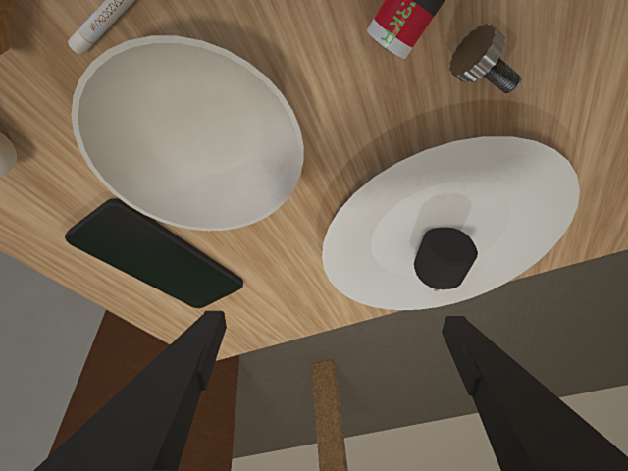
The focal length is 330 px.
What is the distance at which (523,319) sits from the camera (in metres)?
2.150

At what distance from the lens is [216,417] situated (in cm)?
180.4

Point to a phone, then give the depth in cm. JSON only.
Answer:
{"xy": [152, 254], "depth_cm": 29.8}

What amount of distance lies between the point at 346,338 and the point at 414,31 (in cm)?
212.4

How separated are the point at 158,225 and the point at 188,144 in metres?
0.087

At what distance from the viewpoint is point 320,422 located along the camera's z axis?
2.129m

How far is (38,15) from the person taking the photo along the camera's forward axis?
0.171m

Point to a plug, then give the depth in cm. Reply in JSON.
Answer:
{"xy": [444, 258], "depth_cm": 27.9}

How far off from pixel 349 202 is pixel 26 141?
225 mm

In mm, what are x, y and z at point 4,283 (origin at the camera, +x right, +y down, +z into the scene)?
(-498, 77, 535)

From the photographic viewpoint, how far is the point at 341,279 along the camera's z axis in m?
0.336

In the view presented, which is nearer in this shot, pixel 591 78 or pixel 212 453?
pixel 591 78

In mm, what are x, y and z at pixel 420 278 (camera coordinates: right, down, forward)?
(99, 40, 308)

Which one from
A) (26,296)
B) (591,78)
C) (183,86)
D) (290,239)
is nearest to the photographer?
(183,86)

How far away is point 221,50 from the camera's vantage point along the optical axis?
6.29 inches

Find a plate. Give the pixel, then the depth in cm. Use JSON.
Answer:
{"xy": [463, 195], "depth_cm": 28.1}

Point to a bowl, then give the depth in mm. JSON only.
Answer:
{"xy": [187, 132], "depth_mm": 220}

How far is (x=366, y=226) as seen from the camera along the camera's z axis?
11.53 inches

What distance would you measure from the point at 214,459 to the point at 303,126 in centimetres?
196.5

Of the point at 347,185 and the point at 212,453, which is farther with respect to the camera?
the point at 212,453

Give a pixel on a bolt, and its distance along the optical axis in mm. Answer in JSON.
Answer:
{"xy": [482, 58], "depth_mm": 177}

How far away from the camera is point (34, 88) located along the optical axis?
196mm
